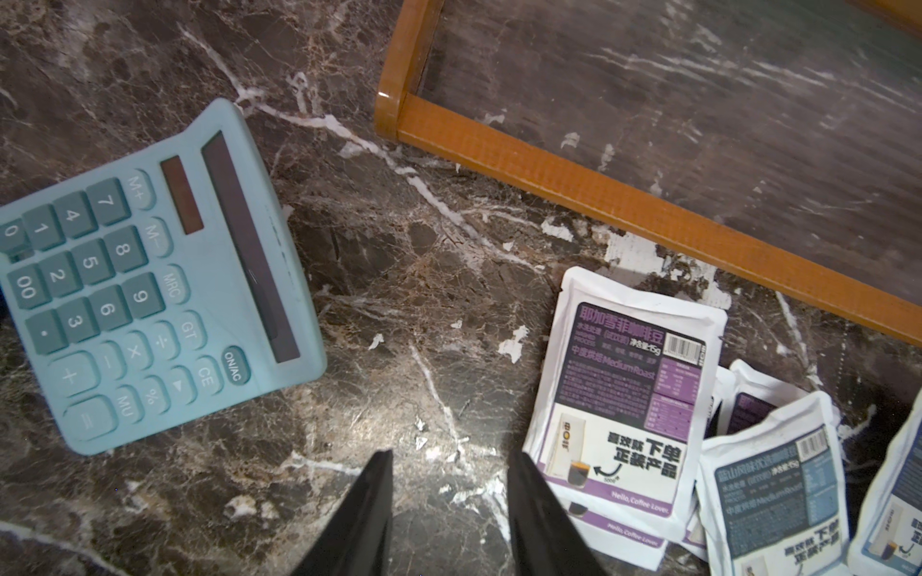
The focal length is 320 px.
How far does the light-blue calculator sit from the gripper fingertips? Around 15.8 cm.
